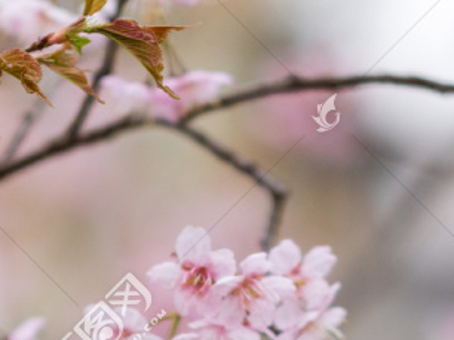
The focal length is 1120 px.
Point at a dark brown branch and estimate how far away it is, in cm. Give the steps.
Position in the image: (248, 171)
Endpoints: (160, 122), (281, 227)
Size in pixels = sqrt((281 - 160)^2 + (227 - 122)^2) = 160 px
Real size ≈ 5.9 cm
Distance = focal length * real size / size in pixels = 1120 * 5.9 / 160 = 41.3 cm
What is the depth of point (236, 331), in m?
0.351
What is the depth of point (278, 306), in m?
0.365
